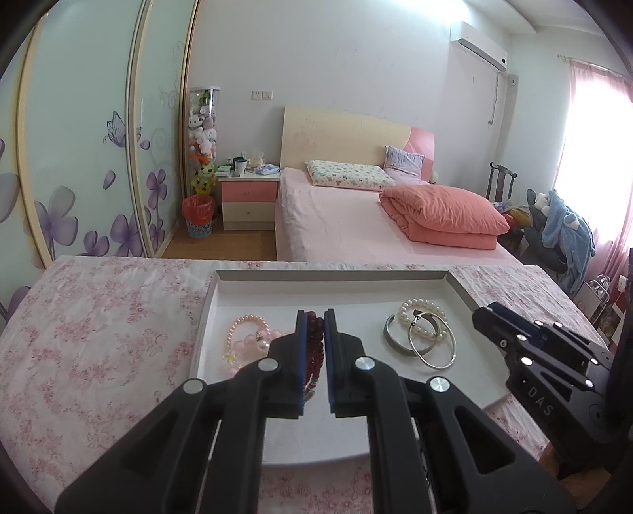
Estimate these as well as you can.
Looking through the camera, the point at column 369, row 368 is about 7 centimetres away.
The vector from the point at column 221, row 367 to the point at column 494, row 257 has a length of 149 centimetres.
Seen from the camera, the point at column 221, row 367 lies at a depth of 20 centimetres.
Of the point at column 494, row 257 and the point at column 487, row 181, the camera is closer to the point at column 494, row 257.
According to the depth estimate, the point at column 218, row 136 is 177 centimetres from the camera.
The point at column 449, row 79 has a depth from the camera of 172 centimetres.
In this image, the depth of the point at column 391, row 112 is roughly 189 centimetres.
